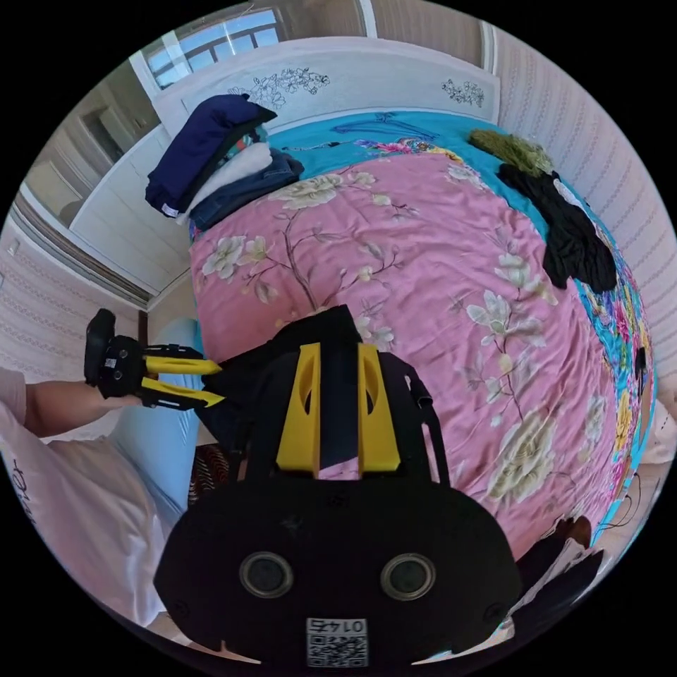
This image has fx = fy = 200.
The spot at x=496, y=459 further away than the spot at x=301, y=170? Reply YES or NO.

NO.

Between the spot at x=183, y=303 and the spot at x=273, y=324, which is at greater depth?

The spot at x=183, y=303, I'd say.

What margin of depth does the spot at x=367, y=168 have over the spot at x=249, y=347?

Estimated 3.8 in.

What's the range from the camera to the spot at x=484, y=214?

The spot at x=484, y=214 sits about 13.6 in away.

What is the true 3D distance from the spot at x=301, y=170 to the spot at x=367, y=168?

approx 7.6 in

